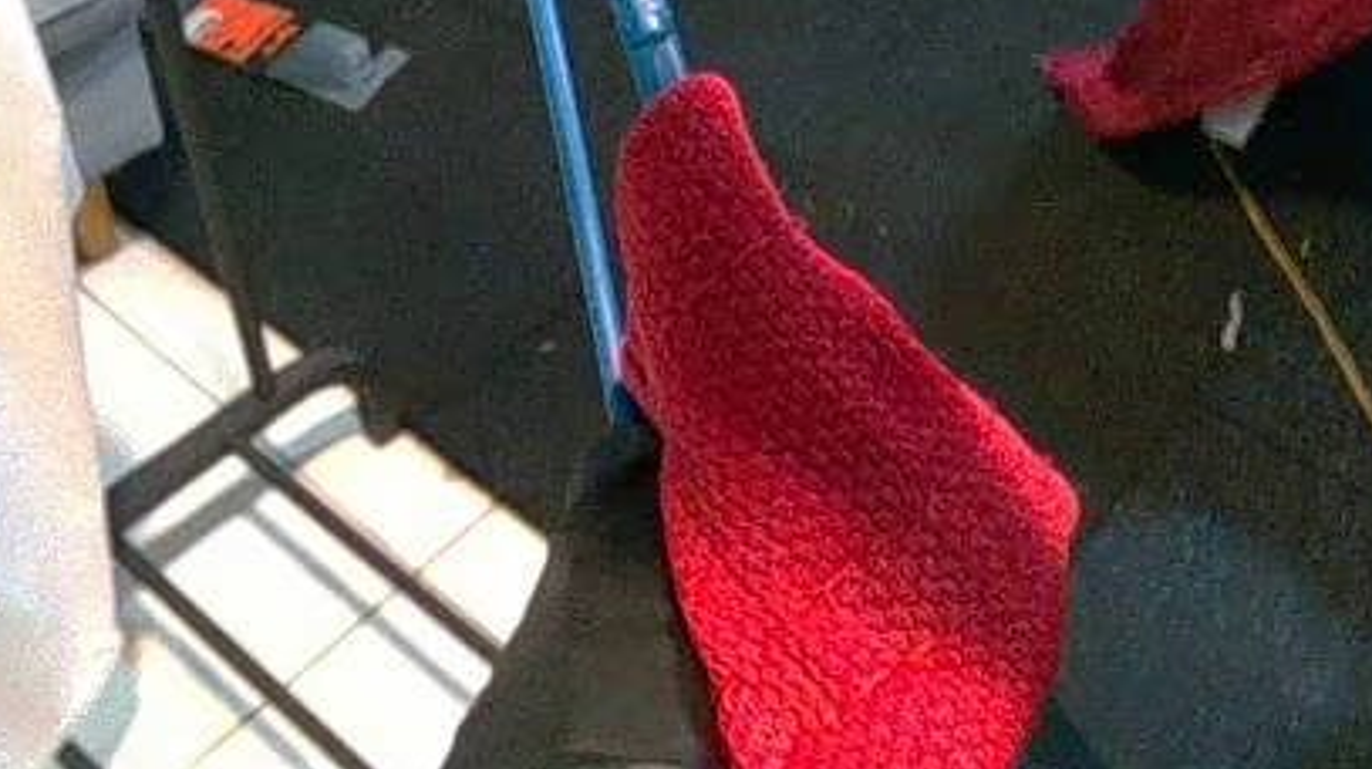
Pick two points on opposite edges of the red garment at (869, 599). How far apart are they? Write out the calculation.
Physical size ≈ 1.9 cm
Endpoints: (689, 626), (1062, 572)
Size in the image = √((1062 - 689)² + (626 - 572)²) = 377 px
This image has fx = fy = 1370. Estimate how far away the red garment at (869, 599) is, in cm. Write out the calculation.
Distance = focal length × physical size / size in the image = 1370 × 1.9 / 377 = 6.9 cm
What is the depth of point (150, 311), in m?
1.149
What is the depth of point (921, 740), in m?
0.061
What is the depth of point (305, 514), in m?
1.012
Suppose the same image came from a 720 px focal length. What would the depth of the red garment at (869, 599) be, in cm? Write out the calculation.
Distance = focal length × physical size / size in the image = 720 × 1.9 / 377 = 3.6 cm
